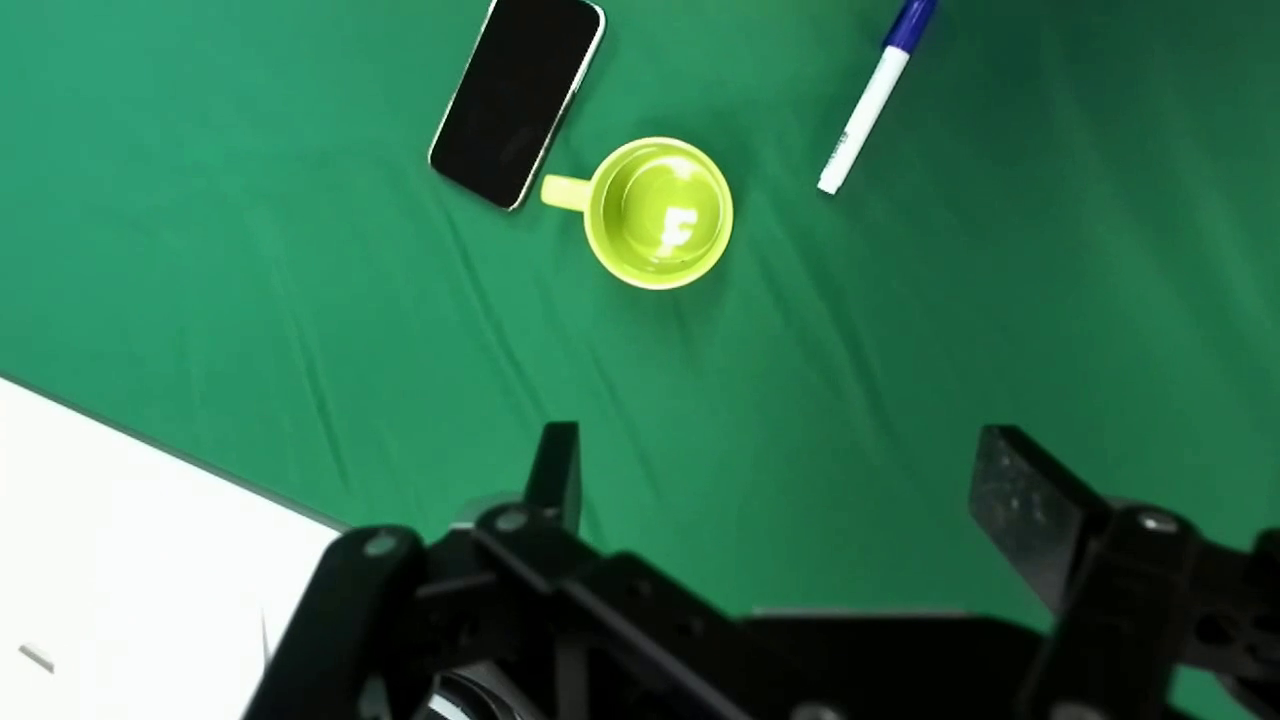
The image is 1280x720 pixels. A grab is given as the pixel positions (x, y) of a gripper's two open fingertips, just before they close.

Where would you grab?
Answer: [[592, 164], [651, 297]]

